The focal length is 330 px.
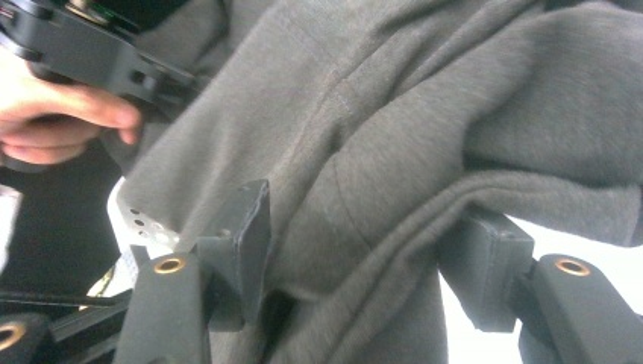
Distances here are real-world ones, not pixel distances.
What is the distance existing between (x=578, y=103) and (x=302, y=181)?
0.075 meters

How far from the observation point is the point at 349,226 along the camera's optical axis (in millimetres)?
89

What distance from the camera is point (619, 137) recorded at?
0.074 meters

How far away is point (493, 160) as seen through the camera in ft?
0.281

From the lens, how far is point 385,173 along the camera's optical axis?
85mm

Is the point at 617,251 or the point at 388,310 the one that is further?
the point at 617,251

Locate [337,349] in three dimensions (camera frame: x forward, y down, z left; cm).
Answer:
(9.0, 4.6, -0.5)

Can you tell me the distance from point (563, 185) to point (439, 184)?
0.095 ft

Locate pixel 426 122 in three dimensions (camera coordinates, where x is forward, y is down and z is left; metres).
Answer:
(0.084, -0.015, -0.027)

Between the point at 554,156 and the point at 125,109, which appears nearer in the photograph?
the point at 554,156

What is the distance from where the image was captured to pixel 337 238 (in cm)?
9.0

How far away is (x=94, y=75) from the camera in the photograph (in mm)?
162

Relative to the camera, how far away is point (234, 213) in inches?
3.30

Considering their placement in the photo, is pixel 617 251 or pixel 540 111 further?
pixel 617 251

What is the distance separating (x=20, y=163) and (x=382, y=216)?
230 millimetres

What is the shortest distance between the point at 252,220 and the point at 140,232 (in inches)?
8.00

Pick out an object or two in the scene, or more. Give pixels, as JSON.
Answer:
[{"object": "garment", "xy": [423, 114]}]

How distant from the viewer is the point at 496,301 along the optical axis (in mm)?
74
